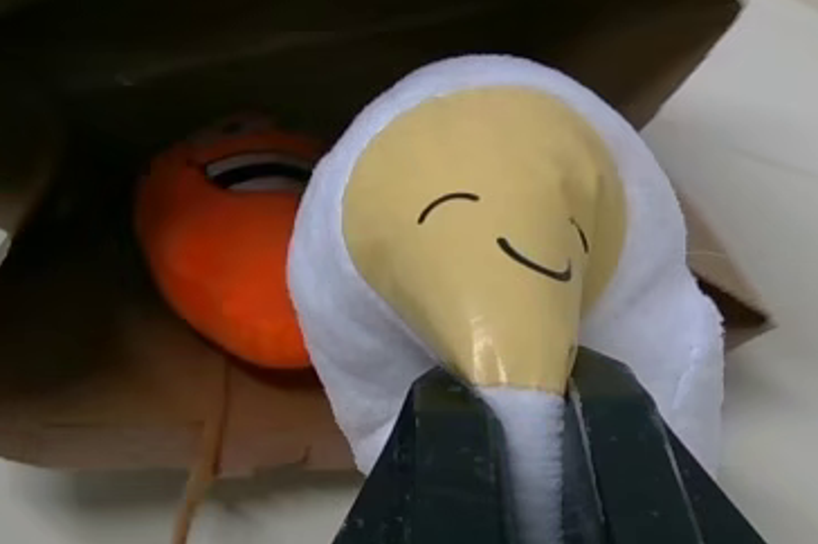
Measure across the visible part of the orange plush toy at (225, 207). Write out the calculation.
True size ≈ 5.7 cm
Edges: (219, 347), (229, 122)
Apparent size = √((229 − 219)² + (347 − 122)²) = 225 px
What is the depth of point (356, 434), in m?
0.114
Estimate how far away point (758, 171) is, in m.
0.292
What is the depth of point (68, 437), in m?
0.194
